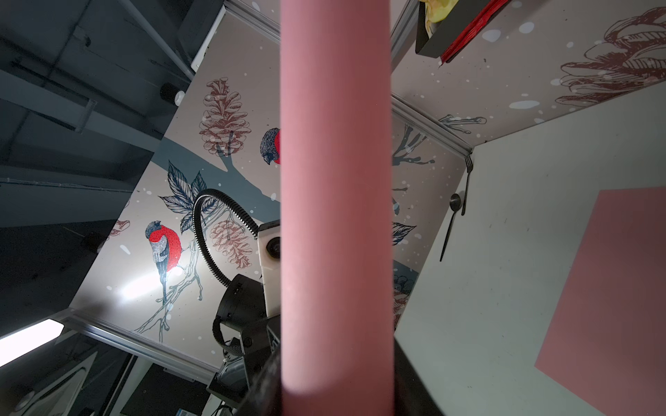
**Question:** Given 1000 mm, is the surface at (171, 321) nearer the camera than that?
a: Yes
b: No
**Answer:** a

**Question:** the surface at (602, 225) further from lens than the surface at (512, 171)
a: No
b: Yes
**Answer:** a

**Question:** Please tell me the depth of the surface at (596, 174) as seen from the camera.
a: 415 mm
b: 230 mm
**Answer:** a

